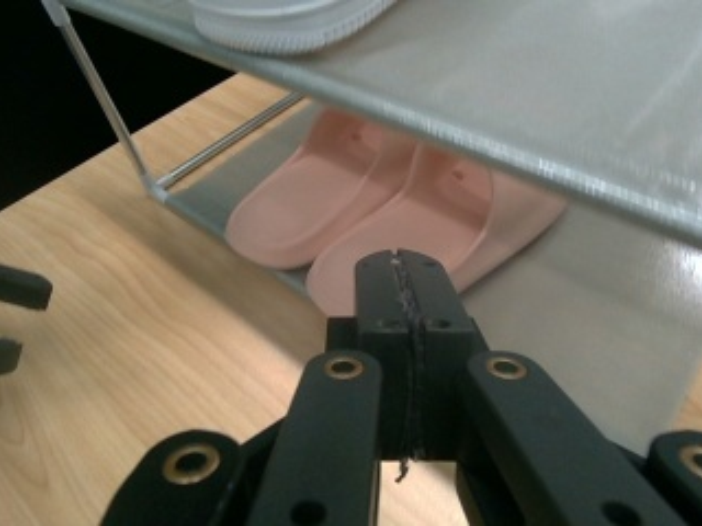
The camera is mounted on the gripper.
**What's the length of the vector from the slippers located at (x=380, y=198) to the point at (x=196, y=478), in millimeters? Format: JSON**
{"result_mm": 341}

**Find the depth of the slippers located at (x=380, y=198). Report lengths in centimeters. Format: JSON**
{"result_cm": 38.4}

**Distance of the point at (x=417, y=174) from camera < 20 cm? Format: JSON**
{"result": false}

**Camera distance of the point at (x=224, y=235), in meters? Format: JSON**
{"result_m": 0.406}

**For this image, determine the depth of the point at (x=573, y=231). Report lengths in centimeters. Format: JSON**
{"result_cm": 37.1}

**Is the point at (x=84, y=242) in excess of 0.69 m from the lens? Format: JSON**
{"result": false}

